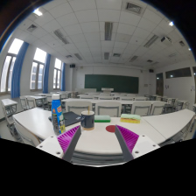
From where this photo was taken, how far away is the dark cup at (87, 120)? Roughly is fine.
0.4 metres

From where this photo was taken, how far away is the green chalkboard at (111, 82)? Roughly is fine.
5.9 metres

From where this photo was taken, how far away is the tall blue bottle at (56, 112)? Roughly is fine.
0.3 metres

